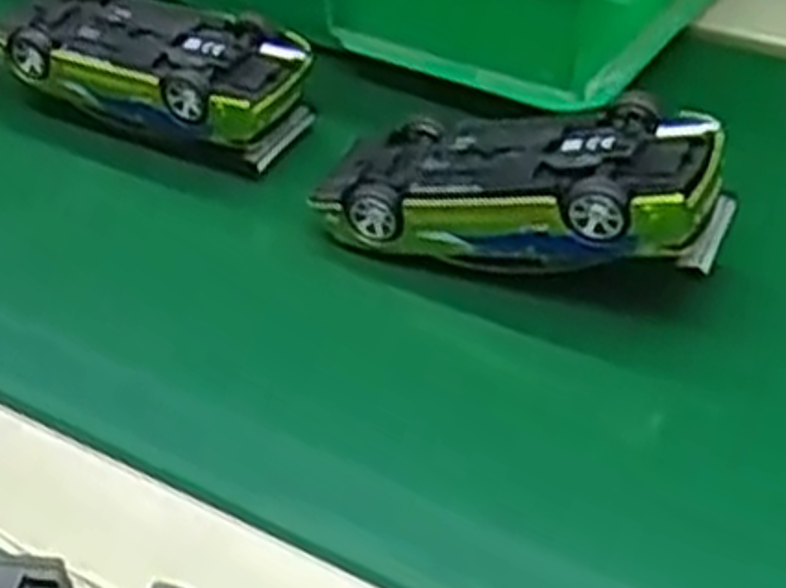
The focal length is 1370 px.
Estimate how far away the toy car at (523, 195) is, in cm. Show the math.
Opposite edges: (308, 198), (735, 198)
Actual size ≈ 14.0 cm
Apparent size = 735 - 308 = 427 px
Distance = focal length * actual size / apparent size = 1370 * 14.0 / 427 = 44.9 cm
